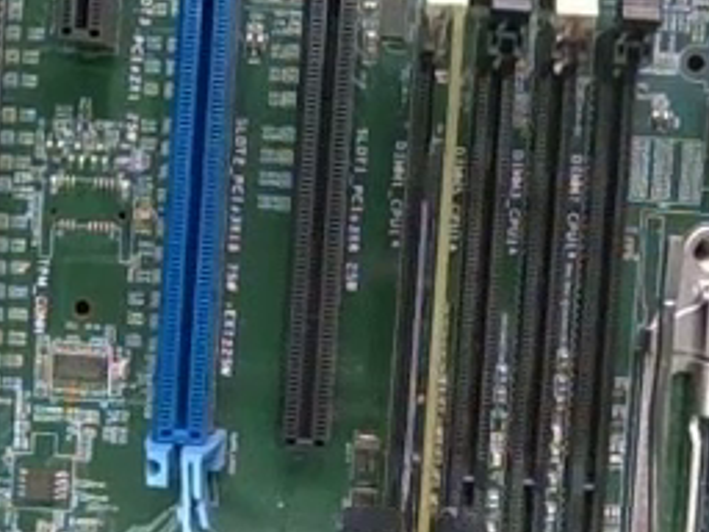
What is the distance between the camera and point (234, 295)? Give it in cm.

19.0

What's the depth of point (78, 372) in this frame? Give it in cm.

19.1

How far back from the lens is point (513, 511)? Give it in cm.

19.0

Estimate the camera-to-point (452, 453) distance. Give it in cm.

18.9

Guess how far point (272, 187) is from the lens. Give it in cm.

18.9

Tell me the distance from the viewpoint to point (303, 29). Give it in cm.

18.2

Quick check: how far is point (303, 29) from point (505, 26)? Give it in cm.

3.4

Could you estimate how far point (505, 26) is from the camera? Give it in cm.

17.2

